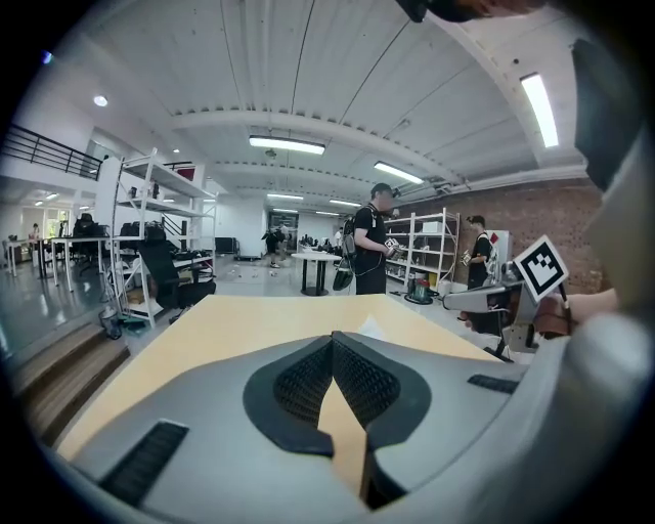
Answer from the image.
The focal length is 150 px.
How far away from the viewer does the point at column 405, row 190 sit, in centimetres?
Approximately 380.6 cm.
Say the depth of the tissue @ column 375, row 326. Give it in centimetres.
Approximately 29.6 cm.
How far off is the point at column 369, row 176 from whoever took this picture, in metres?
It's 3.736 m away.
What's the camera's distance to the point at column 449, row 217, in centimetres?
The camera is 293.3 cm from the point at column 449, row 217.
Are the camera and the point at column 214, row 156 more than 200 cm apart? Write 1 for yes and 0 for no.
1
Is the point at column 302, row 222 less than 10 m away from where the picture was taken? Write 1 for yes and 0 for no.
1
